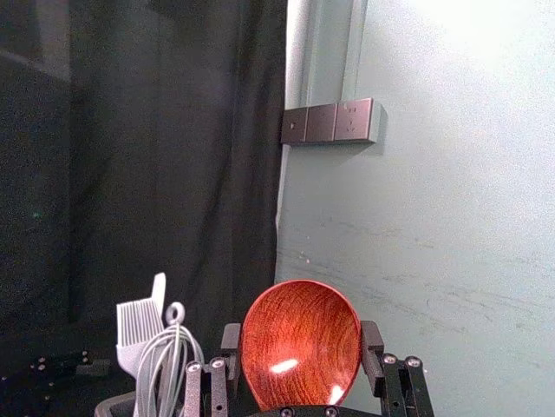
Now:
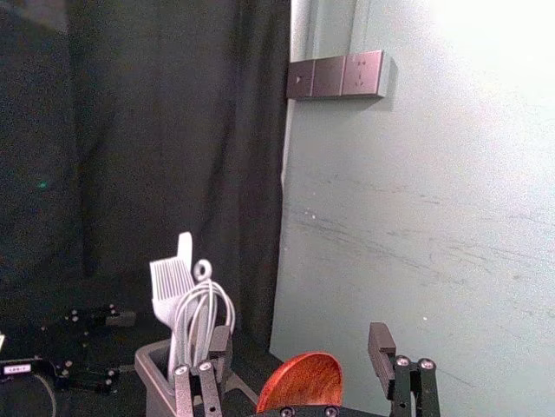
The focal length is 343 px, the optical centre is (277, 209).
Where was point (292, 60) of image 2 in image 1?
[286, 108]
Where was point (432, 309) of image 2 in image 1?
[432, 361]
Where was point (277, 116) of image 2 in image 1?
[272, 161]
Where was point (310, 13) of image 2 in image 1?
[303, 65]
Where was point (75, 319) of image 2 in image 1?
[41, 368]
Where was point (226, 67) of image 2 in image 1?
[222, 113]
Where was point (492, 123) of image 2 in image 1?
[481, 167]
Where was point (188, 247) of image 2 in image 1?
[162, 288]
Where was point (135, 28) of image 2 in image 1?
[136, 77]
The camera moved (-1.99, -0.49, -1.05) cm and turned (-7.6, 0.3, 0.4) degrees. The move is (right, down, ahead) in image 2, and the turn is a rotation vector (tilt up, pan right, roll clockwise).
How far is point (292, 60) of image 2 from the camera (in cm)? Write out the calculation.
In image 1: (286, 108)
Lens distortion: small
With the camera's turn undone = (286, 108) rotated by (7.6, -0.3, -0.4) degrees = (284, 56)
Disparity in x = 284 - 292 = -8 px, too small to triangulate
Depth by eye ~ 88.9 cm
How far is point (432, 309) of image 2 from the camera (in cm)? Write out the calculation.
In image 1: (432, 361)
Lens distortion: small
With the camera's turn undone = (432, 361) rotated by (7.6, -0.3, -0.4) degrees = (423, 308)
Disparity in x = 423 - 432 = -9 px, too small to triangulate
Depth by eye ~ 68.0 cm
